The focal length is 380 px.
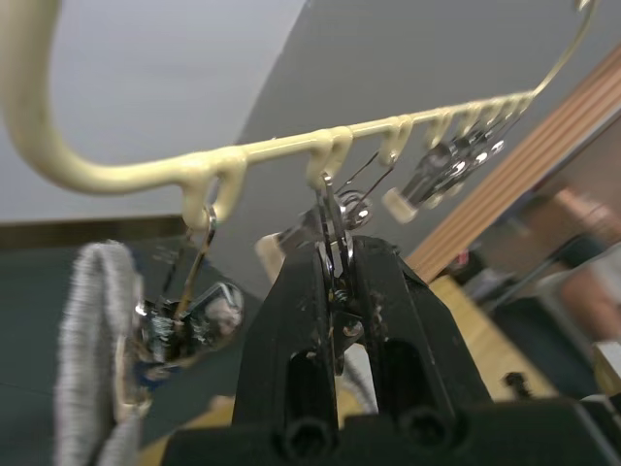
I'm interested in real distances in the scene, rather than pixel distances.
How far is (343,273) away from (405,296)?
0.027 metres

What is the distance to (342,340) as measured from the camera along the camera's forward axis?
100mm

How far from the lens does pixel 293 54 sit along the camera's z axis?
921 mm

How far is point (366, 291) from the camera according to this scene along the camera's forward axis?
0.076 m

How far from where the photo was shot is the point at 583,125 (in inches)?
16.39

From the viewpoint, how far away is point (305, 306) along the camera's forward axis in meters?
0.076

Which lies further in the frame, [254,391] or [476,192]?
[476,192]

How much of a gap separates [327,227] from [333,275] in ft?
0.047

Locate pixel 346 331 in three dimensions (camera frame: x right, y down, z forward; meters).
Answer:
(0.010, 0.026, 0.099)

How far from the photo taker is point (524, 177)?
0.453m

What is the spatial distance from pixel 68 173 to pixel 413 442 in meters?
0.077

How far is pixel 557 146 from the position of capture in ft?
1.420

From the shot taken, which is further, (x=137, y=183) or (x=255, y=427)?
(x=137, y=183)

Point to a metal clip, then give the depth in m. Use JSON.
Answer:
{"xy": [335, 218], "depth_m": 0.107}

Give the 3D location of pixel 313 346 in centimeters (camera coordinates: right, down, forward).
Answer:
(0.1, 2.0, 6.7)

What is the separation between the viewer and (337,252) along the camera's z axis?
103mm

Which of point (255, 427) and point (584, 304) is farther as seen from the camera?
point (584, 304)

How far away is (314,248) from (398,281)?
0.027 m
